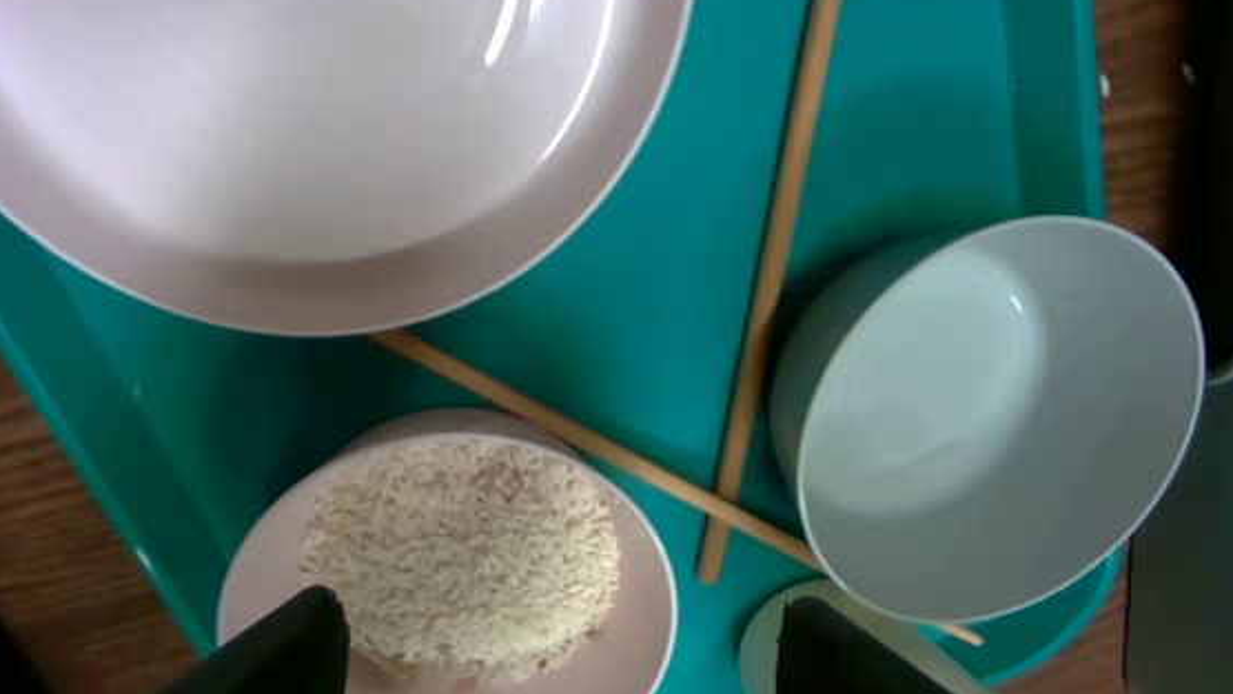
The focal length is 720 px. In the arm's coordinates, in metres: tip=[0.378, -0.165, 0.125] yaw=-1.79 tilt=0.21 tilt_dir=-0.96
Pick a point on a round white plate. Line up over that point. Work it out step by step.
Round white plate: at (304, 147)
Where the gripper would land: (503, 356)
Error right in the picture ≈ -0.050 m
Error up in the picture ≈ 0.059 m
Picture right, in the arm's axes = (cos(yaw), sin(yaw)) = (cos(-1.79), sin(-1.79)) = (-0.217, -0.976)
Picture up, in the arm's axes = (-sin(yaw), cos(yaw)) = (0.976, -0.217)
Move = error right × picture right + error up × picture up = -0.050 × (-0.217, -0.976) + 0.059 × (0.976, -0.217) = (0.068, 0.036) m
Target = tip + move = (0.378, -0.165) + (0.068, 0.036) = (0.446, -0.129) m
Distance to move = √(0.068² + 0.036²) = 0.077 m
Lined up to begin with (within 0.02 m)? 0.077 ≥ 0.02, so no
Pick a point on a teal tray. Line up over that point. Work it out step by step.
Teal tray: at (196, 411)
Where the gripper would land: (503, 356)
Error right in the picture ≈ -0.089 m
Error up in the picture ≈ -0.015 m
Picture right, in the arm's axes = (cos(yaw), sin(yaw)) = (cos(-1.79), sin(-1.79)) = (-0.217, -0.976)
Picture up, in the arm's axes = (-sin(yaw), cos(yaw)) = (0.976, -0.217)
Move = error right × picture right + error up × picture up = -0.089 × (-0.217, -0.976) + (-0.015) × (0.976, -0.217) = (0.005, 0.090) m
Target = tip + move = (0.378, -0.165) + (0.005, 0.090) = (0.383, -0.075) m
Distance to move = √(0.005² + 0.090²) = 0.090 m
Lined up to begin with (within 0.02 m)? 0.090 ≥ 0.02, so no
